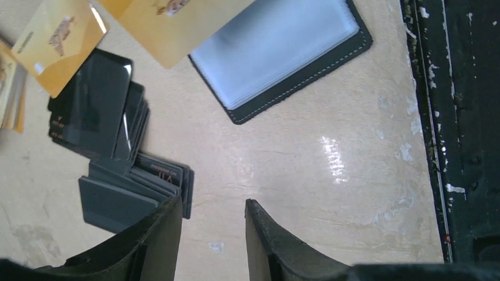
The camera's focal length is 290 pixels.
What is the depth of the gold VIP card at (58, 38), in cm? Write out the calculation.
Actual span ≈ 5.6 cm
Edge pixels: (32, 18), (85, 59)
Span in pixels = sqrt((85 - 32)^2 + (59 - 18)^2) = 67 px
Depth = focal length * actual span / span in pixels = 290 * 5.6 / 67 = 24.2 cm
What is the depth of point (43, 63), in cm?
24.7
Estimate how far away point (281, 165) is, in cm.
22.4
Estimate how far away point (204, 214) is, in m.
0.27
